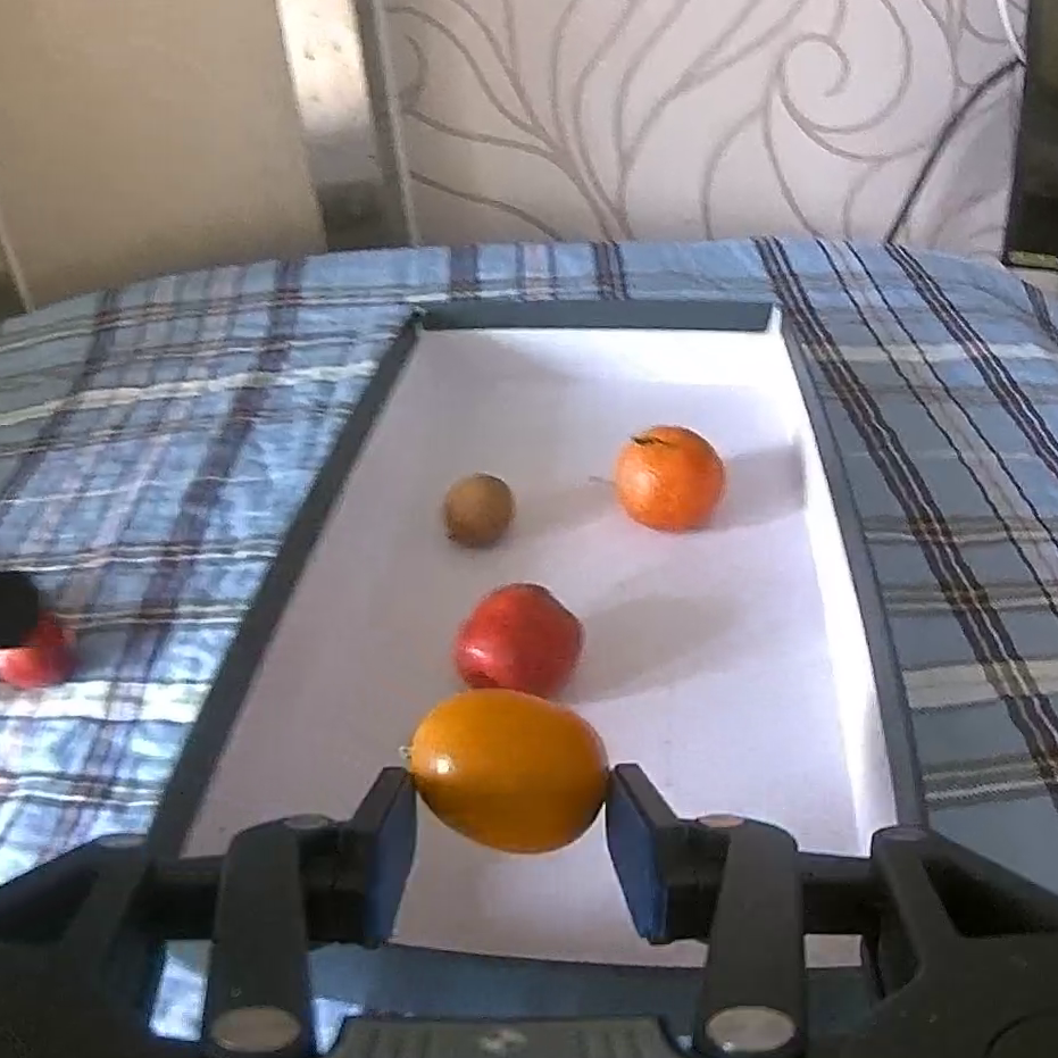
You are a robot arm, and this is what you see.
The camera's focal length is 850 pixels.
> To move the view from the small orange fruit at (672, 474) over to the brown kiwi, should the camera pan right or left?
left
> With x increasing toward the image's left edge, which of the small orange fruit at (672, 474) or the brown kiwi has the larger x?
the brown kiwi
